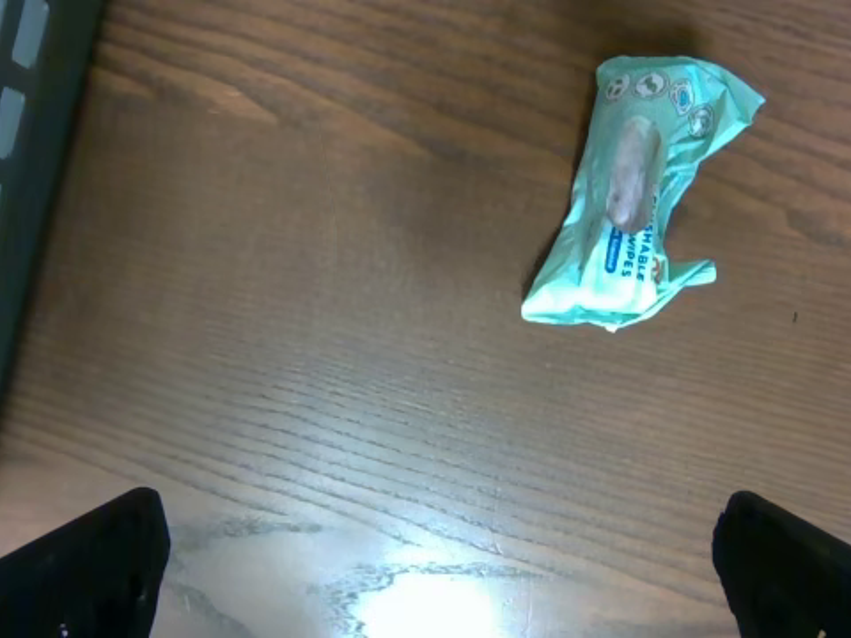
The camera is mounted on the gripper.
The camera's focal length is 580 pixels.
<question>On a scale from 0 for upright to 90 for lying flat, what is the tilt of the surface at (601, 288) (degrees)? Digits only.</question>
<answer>56</answer>
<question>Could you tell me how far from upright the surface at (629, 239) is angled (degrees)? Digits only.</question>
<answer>88</answer>
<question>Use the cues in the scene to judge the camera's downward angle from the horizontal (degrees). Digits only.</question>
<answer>87</answer>
